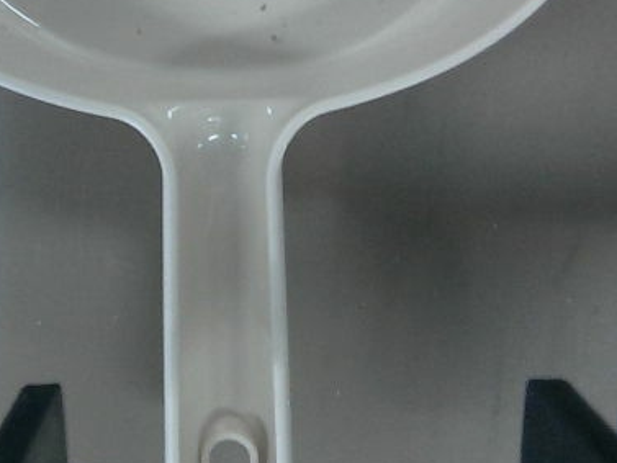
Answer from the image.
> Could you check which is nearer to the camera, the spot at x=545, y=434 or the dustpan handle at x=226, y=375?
the spot at x=545, y=434
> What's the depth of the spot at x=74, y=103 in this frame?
19.5 cm
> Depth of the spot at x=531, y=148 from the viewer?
26.4 cm
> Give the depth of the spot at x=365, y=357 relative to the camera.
27.5 cm
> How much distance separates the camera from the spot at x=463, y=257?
27.0 cm
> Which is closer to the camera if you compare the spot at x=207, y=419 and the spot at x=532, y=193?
the spot at x=207, y=419
